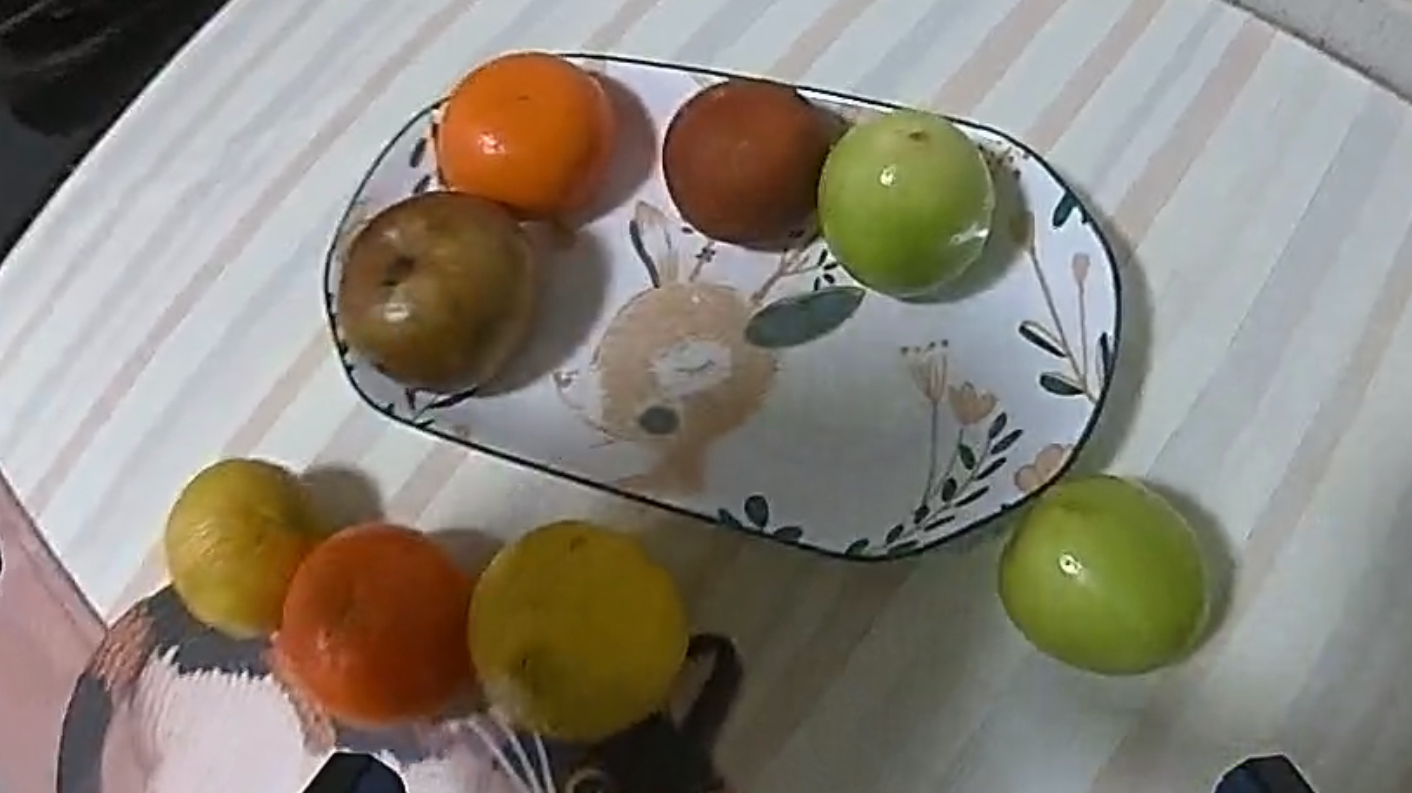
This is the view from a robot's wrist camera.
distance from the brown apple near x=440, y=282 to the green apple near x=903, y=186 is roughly 0.140 m
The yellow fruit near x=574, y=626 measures 0.059 m across.
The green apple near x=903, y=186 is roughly 0.054 m across.
